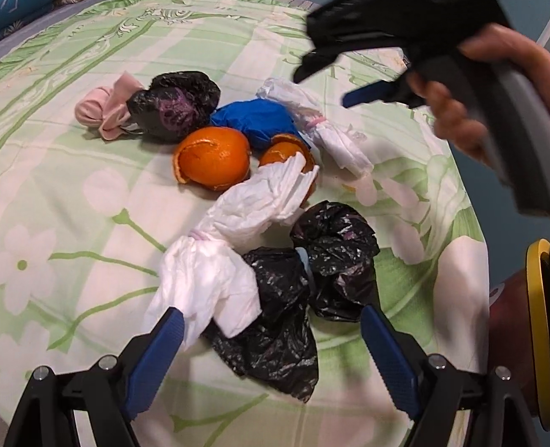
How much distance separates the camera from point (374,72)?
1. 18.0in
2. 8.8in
1.
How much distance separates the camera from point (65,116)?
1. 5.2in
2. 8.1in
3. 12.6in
2.
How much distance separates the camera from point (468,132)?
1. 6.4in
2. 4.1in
2.
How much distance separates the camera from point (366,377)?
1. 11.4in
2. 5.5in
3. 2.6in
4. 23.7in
2.
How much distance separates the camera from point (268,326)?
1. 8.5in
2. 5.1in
2.
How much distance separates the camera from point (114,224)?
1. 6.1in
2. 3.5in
1.
